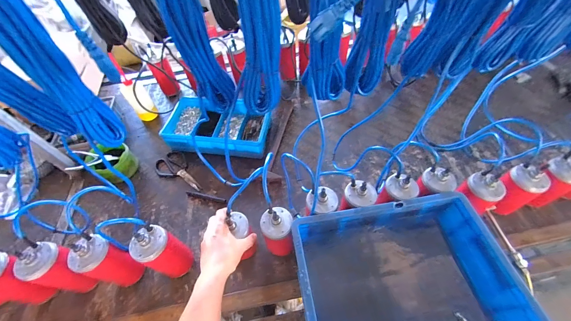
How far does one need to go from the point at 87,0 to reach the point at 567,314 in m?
2.264

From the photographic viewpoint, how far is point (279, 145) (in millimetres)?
845

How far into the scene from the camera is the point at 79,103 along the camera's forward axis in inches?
14.96

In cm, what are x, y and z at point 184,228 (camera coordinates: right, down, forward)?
(-28.9, 19.5, 70.4)

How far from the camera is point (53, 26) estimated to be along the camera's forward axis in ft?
5.516

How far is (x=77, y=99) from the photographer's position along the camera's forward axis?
0.375m

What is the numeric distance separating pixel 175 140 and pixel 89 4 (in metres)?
0.402

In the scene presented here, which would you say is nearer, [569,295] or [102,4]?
[102,4]

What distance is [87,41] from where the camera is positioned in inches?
11.26

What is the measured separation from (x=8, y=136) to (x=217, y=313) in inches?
19.42

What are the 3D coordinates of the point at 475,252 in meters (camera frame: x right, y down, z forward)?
(0.404, 0.196, 0.524)

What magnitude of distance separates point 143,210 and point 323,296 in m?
0.591

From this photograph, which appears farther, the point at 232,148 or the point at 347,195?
the point at 232,148

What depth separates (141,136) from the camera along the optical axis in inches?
35.65

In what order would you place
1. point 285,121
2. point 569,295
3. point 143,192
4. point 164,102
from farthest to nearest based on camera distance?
point 569,295
point 164,102
point 285,121
point 143,192

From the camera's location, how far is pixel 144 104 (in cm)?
89.0

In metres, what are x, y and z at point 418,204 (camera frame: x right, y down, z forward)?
(0.302, 0.100, 0.560)

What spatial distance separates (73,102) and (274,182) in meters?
0.510

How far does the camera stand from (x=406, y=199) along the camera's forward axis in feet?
1.871

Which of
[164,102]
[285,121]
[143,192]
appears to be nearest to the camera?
[143,192]

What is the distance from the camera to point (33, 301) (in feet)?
1.901

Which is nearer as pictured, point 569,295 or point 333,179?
point 333,179

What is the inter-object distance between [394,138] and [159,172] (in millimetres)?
798
